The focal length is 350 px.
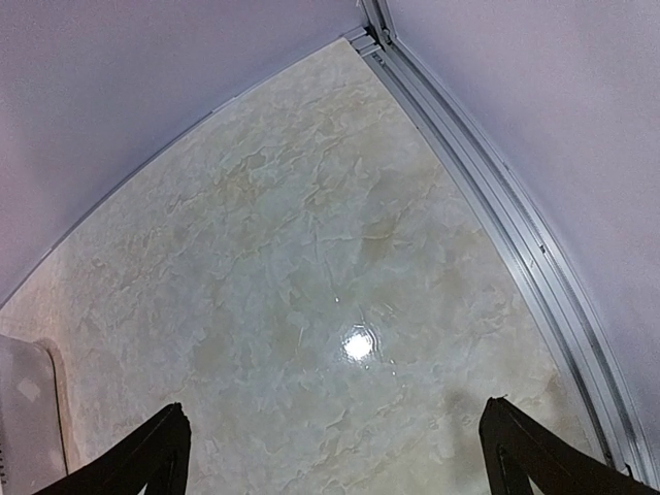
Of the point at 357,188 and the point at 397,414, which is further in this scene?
the point at 357,188

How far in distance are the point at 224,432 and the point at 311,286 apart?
0.615 ft

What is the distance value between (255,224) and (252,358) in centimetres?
14.9

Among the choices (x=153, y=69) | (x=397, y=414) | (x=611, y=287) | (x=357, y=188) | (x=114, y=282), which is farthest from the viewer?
(x=114, y=282)

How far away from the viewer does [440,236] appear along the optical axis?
0.32m

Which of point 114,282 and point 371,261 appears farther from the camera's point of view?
point 114,282

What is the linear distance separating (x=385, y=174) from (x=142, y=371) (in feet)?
1.26

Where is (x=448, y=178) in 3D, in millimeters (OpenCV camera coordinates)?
(115, -67, 331)

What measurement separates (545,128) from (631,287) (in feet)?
0.46

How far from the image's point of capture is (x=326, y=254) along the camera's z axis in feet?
1.15

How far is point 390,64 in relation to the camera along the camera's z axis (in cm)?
42.6

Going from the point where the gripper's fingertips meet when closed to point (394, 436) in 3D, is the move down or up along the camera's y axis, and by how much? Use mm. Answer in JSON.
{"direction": "down", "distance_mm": 115}

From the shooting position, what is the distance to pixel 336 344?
32.0 cm

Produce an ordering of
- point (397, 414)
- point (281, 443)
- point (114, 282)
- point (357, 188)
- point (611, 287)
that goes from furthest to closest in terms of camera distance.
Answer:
point (114, 282) > point (357, 188) > point (281, 443) > point (397, 414) > point (611, 287)

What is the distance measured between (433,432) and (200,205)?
376 millimetres

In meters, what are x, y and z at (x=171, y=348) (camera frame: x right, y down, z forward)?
(-0.194, 0.123, 0.385)

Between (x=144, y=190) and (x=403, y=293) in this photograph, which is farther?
(x=144, y=190)

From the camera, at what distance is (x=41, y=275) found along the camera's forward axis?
1.857 feet

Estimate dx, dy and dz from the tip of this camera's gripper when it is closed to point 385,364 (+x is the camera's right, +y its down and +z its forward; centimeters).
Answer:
(4.6, 5.2, 20.6)

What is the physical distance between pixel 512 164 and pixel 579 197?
0.11m

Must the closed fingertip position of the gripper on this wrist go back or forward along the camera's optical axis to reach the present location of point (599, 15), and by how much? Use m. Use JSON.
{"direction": "forward", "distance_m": 0.020}

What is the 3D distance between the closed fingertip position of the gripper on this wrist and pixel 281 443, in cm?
26.1

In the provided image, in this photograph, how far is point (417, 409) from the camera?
277 millimetres

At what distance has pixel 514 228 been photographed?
30.0 centimetres

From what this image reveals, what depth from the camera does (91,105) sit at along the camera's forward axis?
1.317 ft

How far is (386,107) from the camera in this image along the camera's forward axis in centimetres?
38.2

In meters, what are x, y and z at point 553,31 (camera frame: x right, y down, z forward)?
(0.135, -0.131, 0.158)
